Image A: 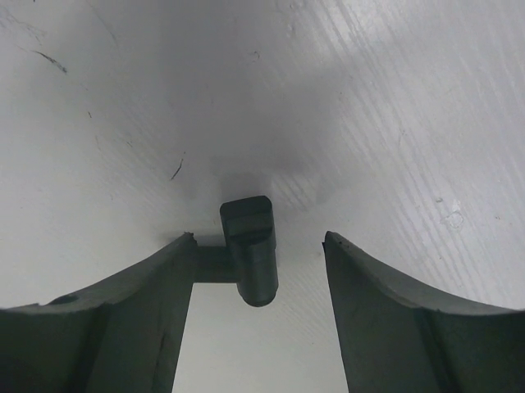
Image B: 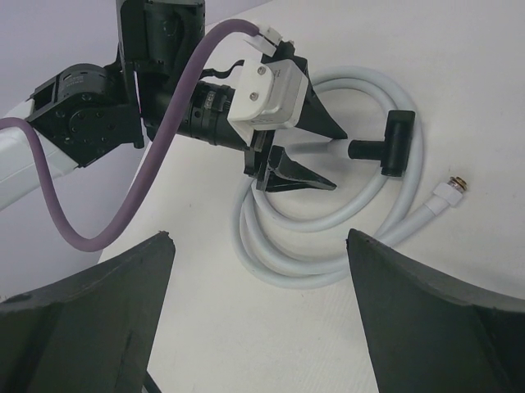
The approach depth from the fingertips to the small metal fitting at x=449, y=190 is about 111 millimeters.
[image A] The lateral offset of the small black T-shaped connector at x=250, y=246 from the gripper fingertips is 5 millimeters left.
